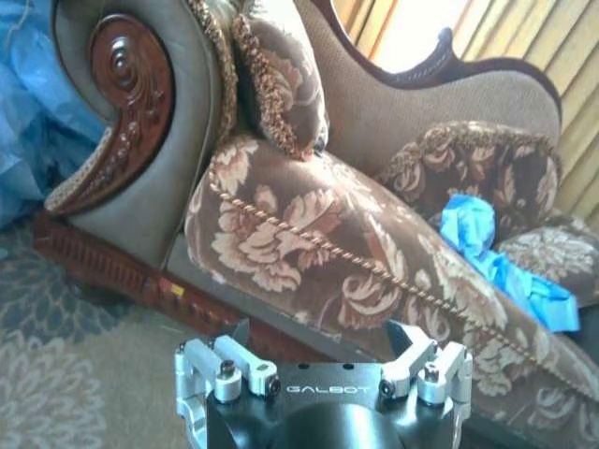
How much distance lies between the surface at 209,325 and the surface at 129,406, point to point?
About 20.5 cm
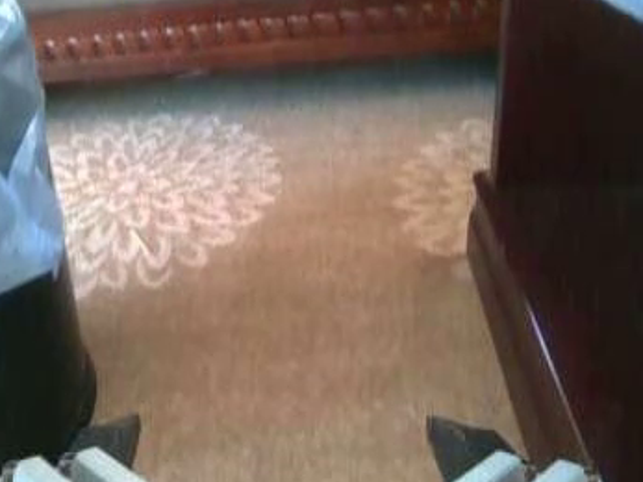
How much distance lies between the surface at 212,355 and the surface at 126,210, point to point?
About 30.2 cm
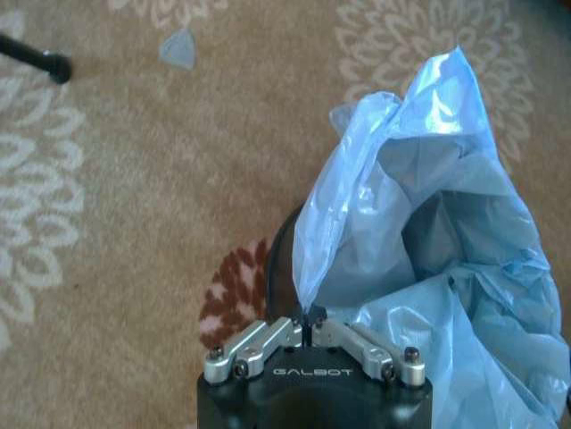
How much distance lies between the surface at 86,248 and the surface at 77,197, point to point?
About 5.9 cm
